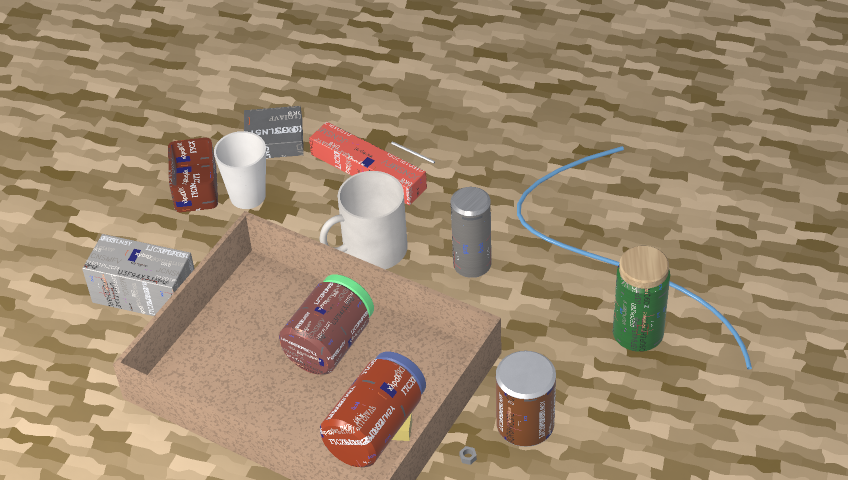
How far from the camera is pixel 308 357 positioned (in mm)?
2164

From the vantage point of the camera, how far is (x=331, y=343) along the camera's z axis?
214.2 centimetres

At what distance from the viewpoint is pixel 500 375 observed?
2.049 m

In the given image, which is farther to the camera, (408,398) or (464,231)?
(464,231)

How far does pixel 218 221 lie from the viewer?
2388 millimetres

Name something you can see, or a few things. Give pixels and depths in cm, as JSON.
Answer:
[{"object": "box", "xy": [365, 158], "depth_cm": 240.8}]

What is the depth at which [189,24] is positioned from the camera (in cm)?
267.5

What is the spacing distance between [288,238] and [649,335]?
50.5 cm

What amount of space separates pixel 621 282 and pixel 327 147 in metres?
0.533

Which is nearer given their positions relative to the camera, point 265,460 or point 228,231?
point 265,460

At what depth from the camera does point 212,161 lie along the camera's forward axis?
7.861 ft

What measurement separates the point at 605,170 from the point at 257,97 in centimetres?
54.7

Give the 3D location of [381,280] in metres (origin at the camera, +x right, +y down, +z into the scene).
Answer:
(-0.057, 0.054, 2.227)

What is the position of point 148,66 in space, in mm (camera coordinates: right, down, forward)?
(-431, -271, 2612)

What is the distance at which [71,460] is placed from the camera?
212.4 cm

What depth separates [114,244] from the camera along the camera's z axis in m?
2.267

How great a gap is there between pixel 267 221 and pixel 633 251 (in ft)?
1.662

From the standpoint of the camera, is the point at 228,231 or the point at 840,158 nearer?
the point at 228,231
